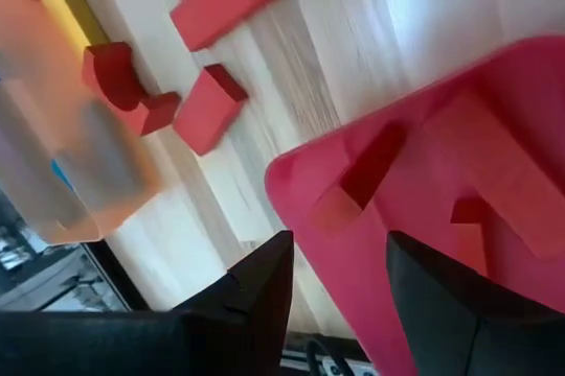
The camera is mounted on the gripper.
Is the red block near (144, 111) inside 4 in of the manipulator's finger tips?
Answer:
no
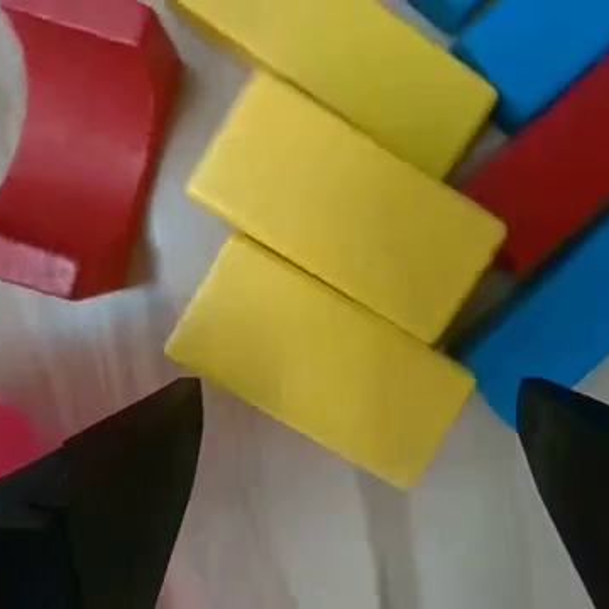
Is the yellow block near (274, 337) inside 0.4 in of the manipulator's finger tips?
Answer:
no
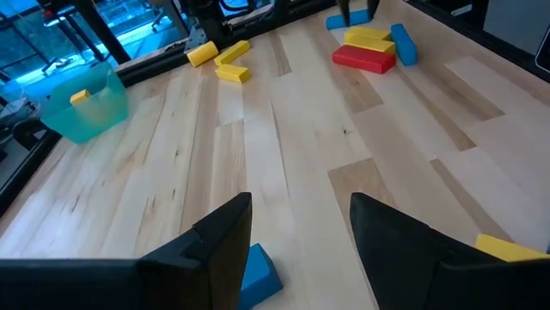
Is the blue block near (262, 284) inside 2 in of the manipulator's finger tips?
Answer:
no
